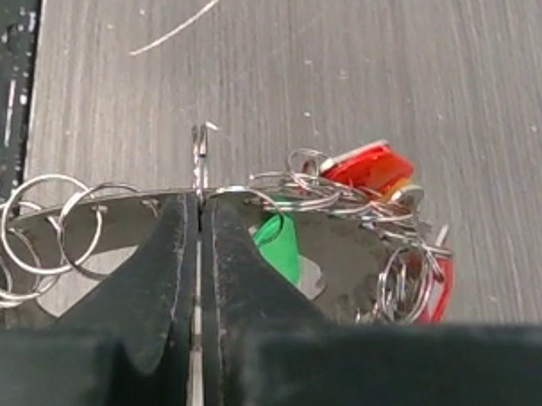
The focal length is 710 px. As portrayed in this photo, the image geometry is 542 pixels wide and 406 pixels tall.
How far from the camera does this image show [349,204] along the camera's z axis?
16.5 centimetres

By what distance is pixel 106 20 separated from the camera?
442 mm

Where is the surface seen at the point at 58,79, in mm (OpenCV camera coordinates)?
(-135, -78, 433)

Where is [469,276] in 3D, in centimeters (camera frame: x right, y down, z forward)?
(10.7, 3.9, 39.9)

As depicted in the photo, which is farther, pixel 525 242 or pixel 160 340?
pixel 525 242

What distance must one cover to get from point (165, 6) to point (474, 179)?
219mm

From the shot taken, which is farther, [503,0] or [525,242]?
[503,0]

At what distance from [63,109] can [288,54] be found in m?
0.14

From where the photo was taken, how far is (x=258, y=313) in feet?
0.29

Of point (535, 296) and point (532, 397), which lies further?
point (535, 296)

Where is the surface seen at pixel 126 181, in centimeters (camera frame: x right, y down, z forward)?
(-8.7, -1.3, 41.5)

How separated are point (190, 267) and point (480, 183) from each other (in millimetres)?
334

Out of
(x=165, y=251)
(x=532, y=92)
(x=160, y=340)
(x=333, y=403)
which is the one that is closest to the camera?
(x=333, y=403)

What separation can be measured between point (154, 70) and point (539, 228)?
24.3 cm

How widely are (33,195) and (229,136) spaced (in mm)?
124

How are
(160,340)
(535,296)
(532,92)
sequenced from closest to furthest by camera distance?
(160,340) < (535,296) < (532,92)

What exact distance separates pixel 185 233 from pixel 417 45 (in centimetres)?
34.7

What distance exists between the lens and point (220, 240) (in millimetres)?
117

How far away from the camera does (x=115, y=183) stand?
15.90 inches

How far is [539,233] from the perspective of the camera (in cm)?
40.5

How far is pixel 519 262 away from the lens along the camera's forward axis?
1.315ft

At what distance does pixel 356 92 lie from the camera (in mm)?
427

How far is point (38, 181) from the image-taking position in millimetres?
413
